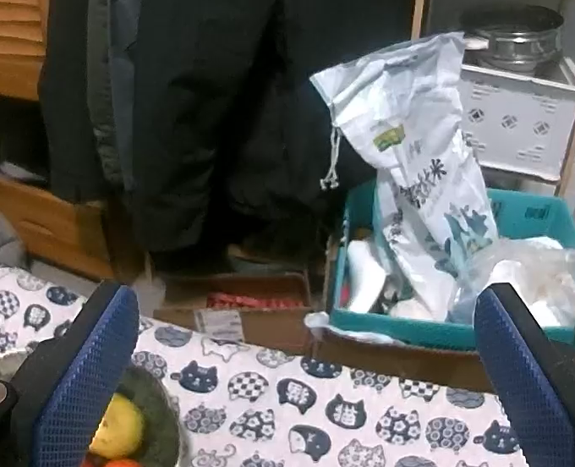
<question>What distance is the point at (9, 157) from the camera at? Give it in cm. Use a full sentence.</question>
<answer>The point at (9, 157) lies at roughly 105.5cm from the camera.</answer>
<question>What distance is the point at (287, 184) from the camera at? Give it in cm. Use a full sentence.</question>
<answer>The point at (287, 184) lies at roughly 73.2cm from the camera.</answer>
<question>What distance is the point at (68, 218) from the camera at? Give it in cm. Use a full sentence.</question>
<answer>The point at (68, 218) lies at roughly 97.2cm from the camera.</answer>
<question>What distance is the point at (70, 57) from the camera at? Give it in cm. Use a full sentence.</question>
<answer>The point at (70, 57) lies at roughly 65.8cm from the camera.</answer>
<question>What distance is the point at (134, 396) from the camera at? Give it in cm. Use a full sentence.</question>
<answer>The point at (134, 396) lies at roughly 48.6cm from the camera.</answer>
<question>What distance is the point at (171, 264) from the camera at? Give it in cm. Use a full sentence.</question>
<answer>The point at (171, 264) lies at roughly 103.3cm from the camera.</answer>
